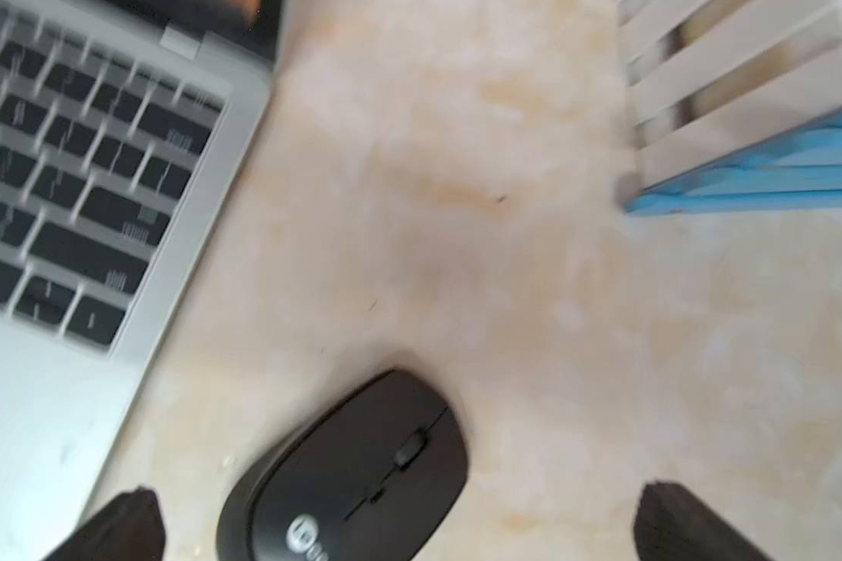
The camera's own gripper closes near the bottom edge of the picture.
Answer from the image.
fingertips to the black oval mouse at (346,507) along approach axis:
56 millimetres.
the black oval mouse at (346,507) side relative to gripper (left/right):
Left.
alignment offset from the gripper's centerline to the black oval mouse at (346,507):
Left: 17 millimetres, down: 68 millimetres.
